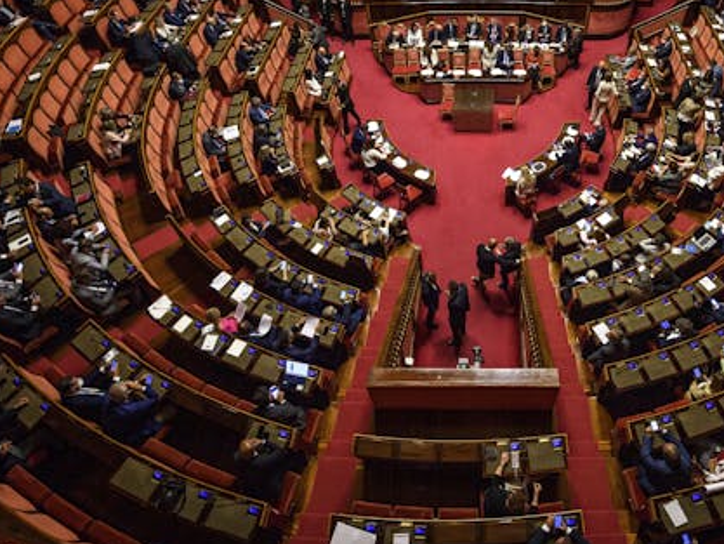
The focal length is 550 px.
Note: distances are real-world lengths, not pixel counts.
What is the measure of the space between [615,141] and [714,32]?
312 cm

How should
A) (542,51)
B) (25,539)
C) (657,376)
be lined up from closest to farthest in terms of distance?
1. (25,539)
2. (657,376)
3. (542,51)

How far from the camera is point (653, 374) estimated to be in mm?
6067

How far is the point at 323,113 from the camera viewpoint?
39.4 ft

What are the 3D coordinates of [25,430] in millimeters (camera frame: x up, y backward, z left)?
(-1453, -6267, 3112)

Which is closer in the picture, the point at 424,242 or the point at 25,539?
the point at 25,539

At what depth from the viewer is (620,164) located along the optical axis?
936 centimetres

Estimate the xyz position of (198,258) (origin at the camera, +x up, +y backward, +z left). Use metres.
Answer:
(0.25, -8.31, 2.16)

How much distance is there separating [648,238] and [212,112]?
8123 millimetres

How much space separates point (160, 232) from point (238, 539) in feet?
16.5

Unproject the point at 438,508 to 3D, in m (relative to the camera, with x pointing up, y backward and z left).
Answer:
(-2.44, -6.03, -0.86)

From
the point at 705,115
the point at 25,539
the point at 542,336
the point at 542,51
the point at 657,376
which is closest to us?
the point at 25,539

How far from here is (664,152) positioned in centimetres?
882

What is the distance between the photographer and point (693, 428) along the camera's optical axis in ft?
18.0

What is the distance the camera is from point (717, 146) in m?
8.44

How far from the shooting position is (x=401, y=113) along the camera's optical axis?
12.7 m

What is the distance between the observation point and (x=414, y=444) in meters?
5.82

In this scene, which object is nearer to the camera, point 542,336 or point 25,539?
point 25,539

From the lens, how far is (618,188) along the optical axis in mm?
9684

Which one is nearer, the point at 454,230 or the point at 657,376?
the point at 657,376

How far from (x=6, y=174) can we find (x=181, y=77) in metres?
3.71

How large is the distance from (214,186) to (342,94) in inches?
157

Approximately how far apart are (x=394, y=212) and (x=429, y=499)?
15.2ft
